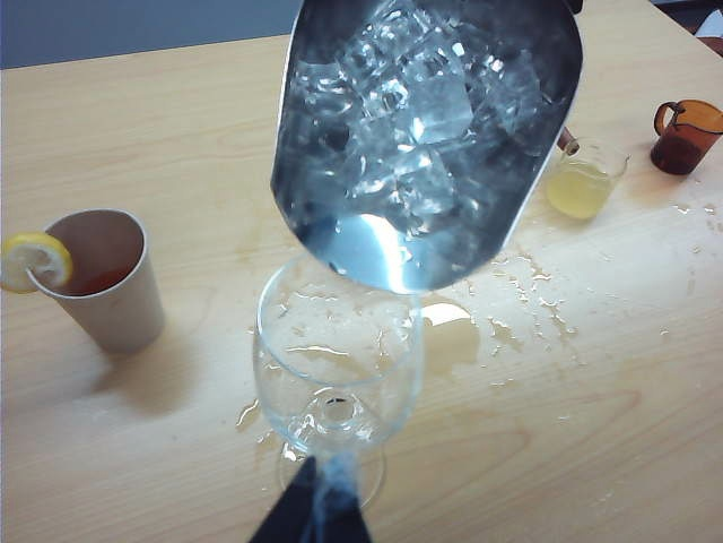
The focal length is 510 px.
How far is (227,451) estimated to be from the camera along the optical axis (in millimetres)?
359

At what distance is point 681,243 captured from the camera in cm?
51.4

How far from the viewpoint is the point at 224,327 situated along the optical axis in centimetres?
41.6

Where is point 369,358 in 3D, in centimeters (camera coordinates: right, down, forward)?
(-0.1, 6.8, 41.1)

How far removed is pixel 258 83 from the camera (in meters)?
0.617

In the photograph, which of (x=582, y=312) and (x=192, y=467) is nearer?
(x=192, y=467)

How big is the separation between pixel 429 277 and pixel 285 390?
22.9 centimetres

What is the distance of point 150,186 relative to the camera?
1.650 feet

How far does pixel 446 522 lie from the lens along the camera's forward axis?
343mm

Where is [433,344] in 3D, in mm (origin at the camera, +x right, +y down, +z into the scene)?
(51, 59, 423)

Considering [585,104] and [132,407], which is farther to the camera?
[585,104]

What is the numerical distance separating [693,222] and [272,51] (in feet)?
1.732

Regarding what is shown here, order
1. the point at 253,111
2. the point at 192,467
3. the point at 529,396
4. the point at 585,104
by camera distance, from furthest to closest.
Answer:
1. the point at 585,104
2. the point at 253,111
3. the point at 529,396
4. the point at 192,467

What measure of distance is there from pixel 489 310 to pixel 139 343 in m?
0.286

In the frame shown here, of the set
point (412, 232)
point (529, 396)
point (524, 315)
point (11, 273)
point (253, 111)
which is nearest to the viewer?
point (412, 232)

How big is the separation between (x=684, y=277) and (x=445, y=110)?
1.272ft

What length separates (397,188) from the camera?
8.12 inches

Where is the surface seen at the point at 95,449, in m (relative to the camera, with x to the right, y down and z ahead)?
(-0.188, 0.121, 0.352)

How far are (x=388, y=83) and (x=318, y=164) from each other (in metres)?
0.049

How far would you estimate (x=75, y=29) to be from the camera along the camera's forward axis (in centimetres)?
59.2

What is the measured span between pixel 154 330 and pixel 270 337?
88 millimetres

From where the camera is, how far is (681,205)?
54.8 cm

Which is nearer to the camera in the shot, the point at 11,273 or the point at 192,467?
the point at 11,273
